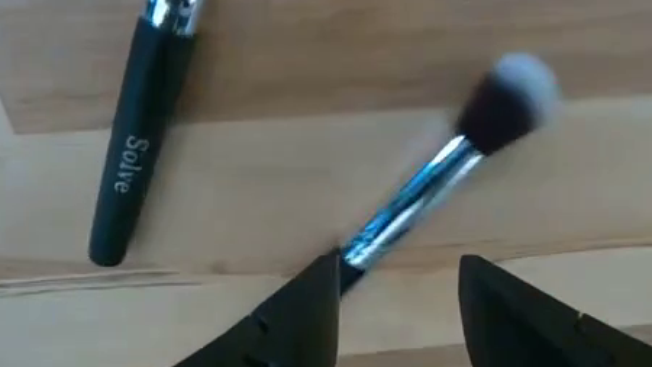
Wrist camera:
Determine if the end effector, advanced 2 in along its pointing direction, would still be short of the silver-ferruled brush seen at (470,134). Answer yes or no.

No

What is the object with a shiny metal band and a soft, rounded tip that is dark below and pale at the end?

It is a brush that looks like a makeup brush.

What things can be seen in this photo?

A brush, a black handle, gripper fingers, a wooden surface

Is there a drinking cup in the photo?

No, there is no drinking cup in view.

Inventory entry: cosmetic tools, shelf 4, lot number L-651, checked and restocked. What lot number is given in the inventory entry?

The lot number is L-651.

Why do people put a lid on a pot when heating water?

A lid keeps heat in, so the water boils sooner.

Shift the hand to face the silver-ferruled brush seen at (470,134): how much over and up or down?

Right 0.8 in / up 1.0 in

